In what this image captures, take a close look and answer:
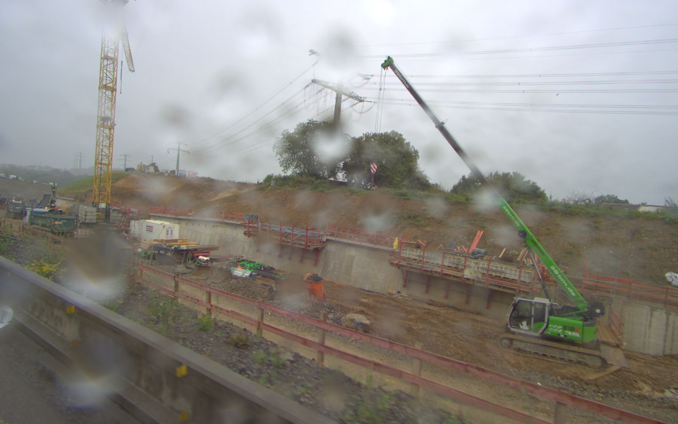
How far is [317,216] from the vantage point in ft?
150

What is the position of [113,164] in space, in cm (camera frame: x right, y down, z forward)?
(-3154, -760, 4831)

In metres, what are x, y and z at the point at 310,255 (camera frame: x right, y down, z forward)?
(-3.32, 3.62, 38.82)

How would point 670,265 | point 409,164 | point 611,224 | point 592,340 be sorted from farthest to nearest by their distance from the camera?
point 409,164 → point 611,224 → point 670,265 → point 592,340

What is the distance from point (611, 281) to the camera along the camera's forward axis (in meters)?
25.5

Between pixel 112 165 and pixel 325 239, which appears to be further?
pixel 112 165

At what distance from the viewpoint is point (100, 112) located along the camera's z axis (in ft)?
154

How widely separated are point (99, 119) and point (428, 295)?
47580mm

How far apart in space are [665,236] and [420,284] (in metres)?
20.0

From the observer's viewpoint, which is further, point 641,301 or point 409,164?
point 409,164

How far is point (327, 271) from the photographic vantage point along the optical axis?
3704 cm

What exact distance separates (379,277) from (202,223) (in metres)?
31.0

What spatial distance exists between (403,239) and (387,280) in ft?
17.2

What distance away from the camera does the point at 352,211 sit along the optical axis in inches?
1765

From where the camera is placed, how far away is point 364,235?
3864 cm

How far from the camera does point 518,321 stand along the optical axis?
1844cm

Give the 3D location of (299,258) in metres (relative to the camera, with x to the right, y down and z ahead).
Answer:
(-4.67, 4.04, 39.65)

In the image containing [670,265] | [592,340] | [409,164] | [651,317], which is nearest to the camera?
[592,340]

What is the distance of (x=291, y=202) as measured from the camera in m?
52.6

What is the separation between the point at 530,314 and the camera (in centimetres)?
1899

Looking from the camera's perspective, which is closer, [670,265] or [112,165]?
[670,265]

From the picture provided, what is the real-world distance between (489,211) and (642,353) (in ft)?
66.9

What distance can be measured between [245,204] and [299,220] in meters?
14.9
